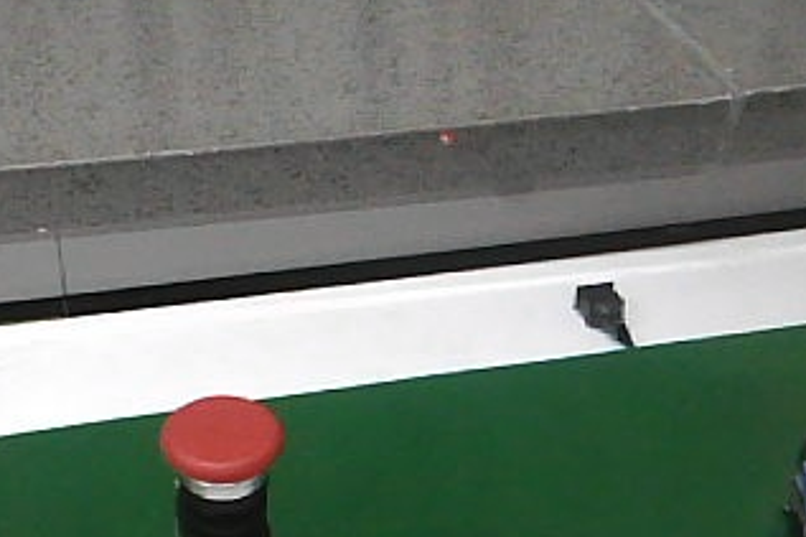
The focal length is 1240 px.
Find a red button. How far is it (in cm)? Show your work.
Position in the image: (222, 441)
Endpoints: (161, 440), (283, 440)
Size in pixels = 283 - 161 = 122 px
Actual size ~ 3.8 cm
Distance = focal length * actual size / size in pixels = 1240 * 3.8 / 122 = 38.6 cm
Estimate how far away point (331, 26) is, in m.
0.76
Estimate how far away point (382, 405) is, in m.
0.51
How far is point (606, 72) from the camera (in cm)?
69.4
